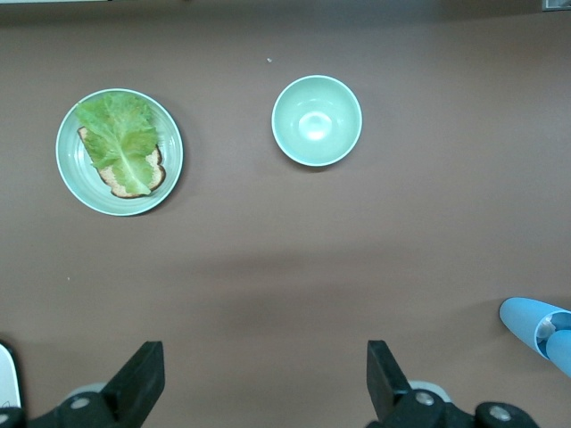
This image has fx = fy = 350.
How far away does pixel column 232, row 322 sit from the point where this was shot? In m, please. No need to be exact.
Roughly 0.59 metres.
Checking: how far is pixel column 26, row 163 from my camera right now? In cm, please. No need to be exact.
Roughly 57 centimetres from the viewpoint.
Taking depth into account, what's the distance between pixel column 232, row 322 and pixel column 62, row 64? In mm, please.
They're about 509 millimetres apart.
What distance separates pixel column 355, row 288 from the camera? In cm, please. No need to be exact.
Approximately 59 centimetres.
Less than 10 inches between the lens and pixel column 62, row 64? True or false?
False.
